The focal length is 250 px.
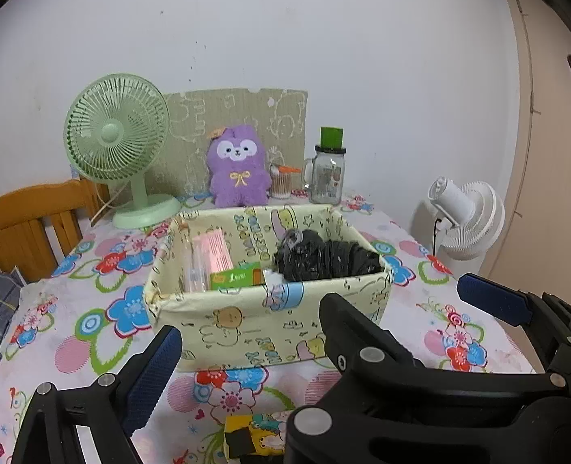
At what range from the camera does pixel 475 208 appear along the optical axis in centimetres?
63.8

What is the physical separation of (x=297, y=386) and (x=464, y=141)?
40.60 inches

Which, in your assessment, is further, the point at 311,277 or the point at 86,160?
the point at 86,160

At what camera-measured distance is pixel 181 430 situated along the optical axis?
0.14 m

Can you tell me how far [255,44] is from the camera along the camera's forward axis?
0.51 m

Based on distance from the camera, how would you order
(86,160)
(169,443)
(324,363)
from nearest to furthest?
(169,443) → (324,363) → (86,160)

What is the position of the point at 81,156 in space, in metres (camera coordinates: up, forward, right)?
(0.157, 0.340, -0.380)

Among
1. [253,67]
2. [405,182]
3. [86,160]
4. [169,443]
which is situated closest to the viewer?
[169,443]

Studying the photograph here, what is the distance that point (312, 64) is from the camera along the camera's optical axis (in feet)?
1.86

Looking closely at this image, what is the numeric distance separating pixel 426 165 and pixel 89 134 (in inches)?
37.82

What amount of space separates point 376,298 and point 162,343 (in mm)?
166

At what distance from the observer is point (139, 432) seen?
5.12 inches

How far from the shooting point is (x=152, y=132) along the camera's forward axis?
0.39m

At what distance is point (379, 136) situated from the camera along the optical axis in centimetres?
69.6

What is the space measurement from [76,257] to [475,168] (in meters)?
1.34

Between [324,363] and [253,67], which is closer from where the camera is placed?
[324,363]

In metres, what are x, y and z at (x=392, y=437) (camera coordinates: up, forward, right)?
(-0.043, 0.036, 0.024)

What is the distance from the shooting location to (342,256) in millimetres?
219

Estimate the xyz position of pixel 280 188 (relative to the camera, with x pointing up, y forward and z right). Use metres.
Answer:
(0.110, 0.621, -0.012)

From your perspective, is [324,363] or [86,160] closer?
[324,363]

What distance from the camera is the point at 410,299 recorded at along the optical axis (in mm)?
304

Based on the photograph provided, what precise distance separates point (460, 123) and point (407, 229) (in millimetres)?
492

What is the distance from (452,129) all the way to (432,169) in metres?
0.19
